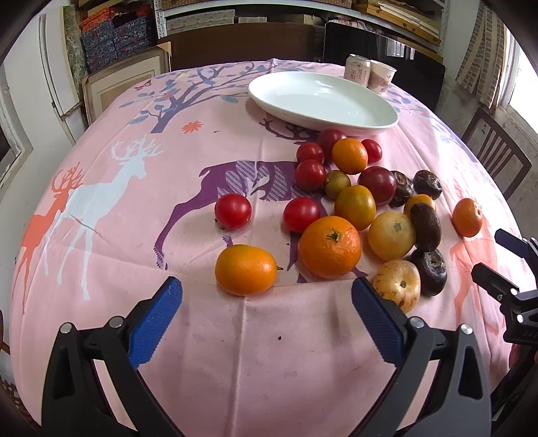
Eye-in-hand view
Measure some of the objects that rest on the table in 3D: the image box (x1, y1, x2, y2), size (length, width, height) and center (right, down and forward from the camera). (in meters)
1. red cherry tomato: [215, 193, 252, 230]; [0.028, 0.023, 0.022]; [-0.028, -0.003, 0.165] m
2. red cherry tomato: [295, 159, 326, 191]; [0.027, 0.021, 0.026]; [0.038, -0.037, 0.190] m

